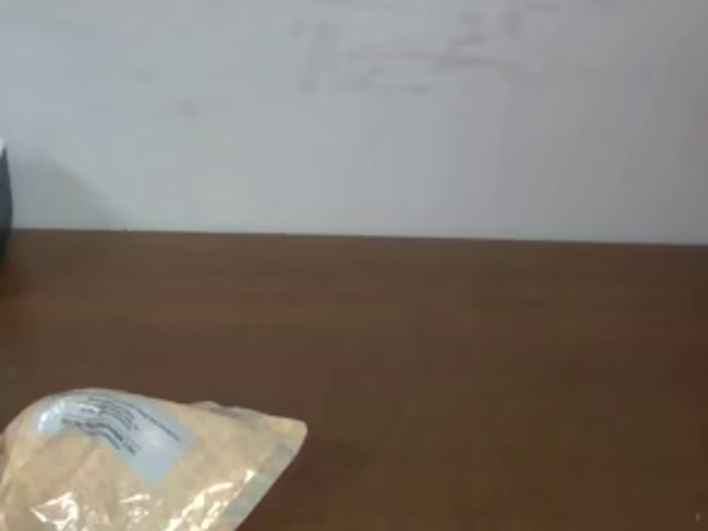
* **additional distance point x=205, y=109 beyond point x=219, y=505:** 27cm
* **sensor-to-point x=308, y=20 distance:** 56cm
* **3D dist point x=205, y=109 to point x=1, y=70:** 16cm
* **sensor-to-point x=66, y=1 distance:** 54cm
